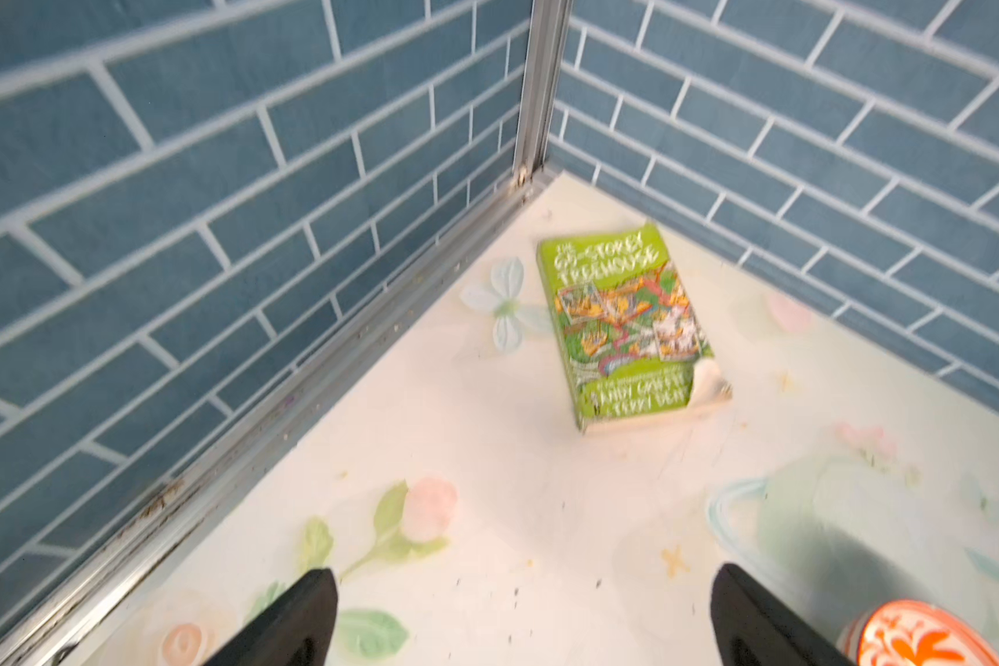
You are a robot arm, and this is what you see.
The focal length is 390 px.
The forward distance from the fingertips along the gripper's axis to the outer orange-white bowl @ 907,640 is 8.6 cm.
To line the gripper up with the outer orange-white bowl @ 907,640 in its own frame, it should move 25.5 cm right and 18.6 cm down.
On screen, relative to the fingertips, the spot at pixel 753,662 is lower.
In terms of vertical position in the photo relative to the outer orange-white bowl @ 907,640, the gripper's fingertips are further up.
